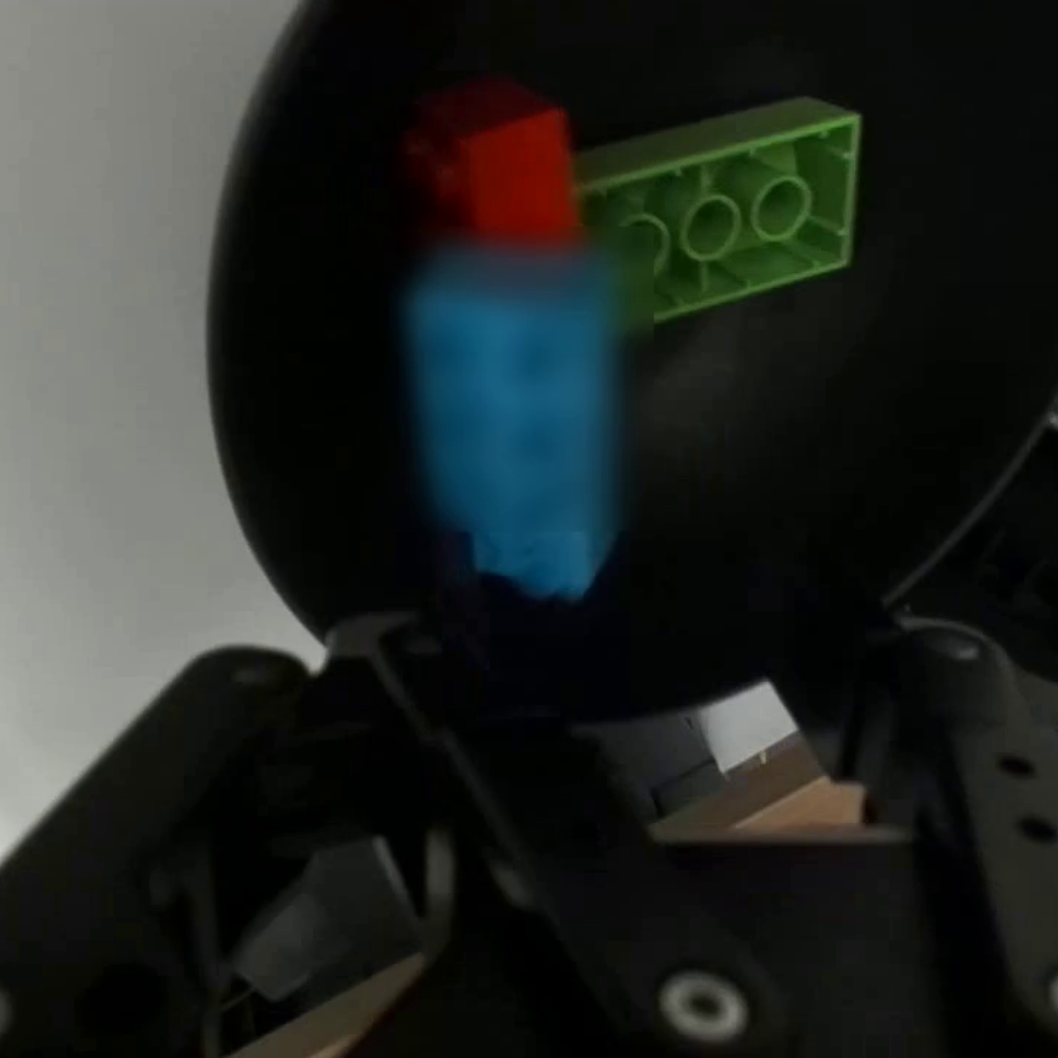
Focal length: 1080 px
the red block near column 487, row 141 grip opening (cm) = 2.9
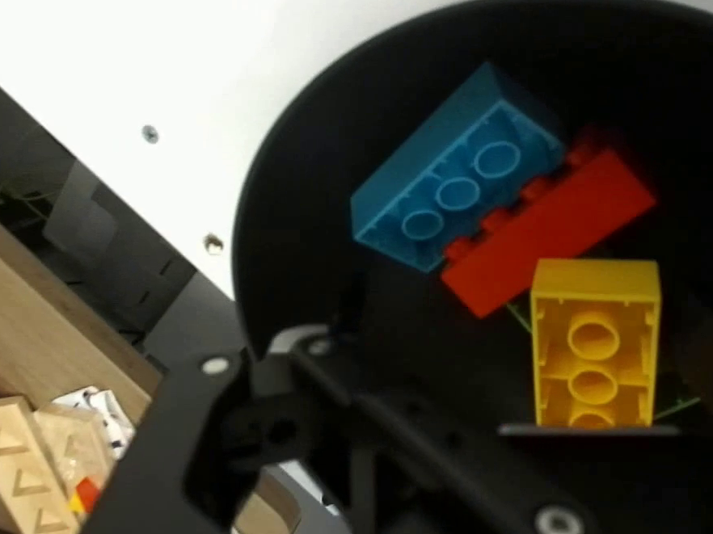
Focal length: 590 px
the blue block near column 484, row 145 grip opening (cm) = 3.0
